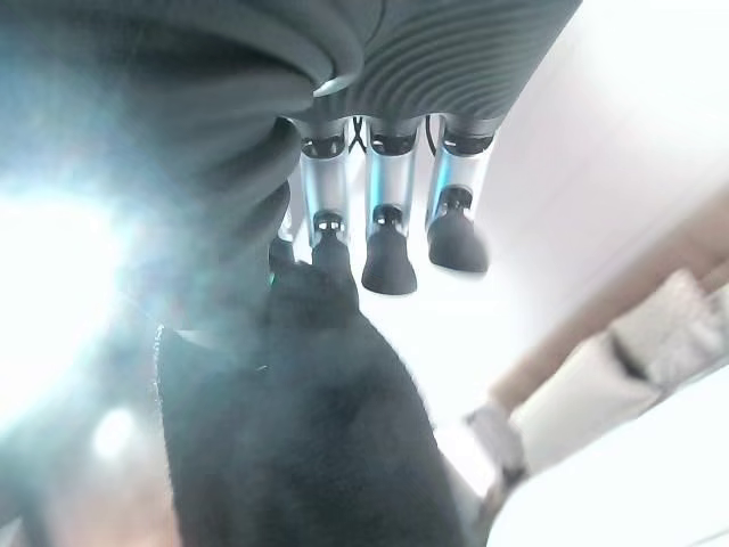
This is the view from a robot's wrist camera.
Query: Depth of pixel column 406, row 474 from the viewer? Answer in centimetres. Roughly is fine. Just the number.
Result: 8
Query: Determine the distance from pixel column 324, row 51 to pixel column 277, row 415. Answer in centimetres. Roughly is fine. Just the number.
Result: 7
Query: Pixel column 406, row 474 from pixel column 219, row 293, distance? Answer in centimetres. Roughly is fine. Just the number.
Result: 6
